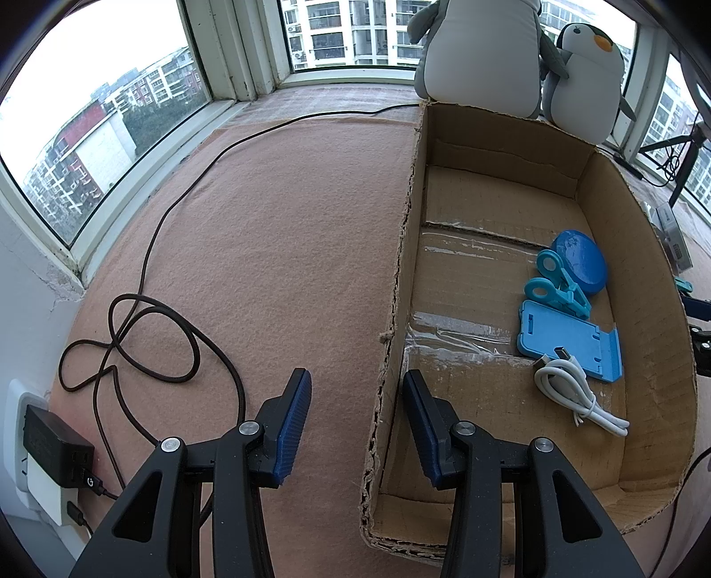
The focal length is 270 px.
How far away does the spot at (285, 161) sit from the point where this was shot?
238 mm.
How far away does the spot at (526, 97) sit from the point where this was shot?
225 mm.
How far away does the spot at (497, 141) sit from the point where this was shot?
175 mm.
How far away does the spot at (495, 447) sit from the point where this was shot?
65 mm.
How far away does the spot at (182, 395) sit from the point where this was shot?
136 mm.
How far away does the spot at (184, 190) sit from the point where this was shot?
240 mm.
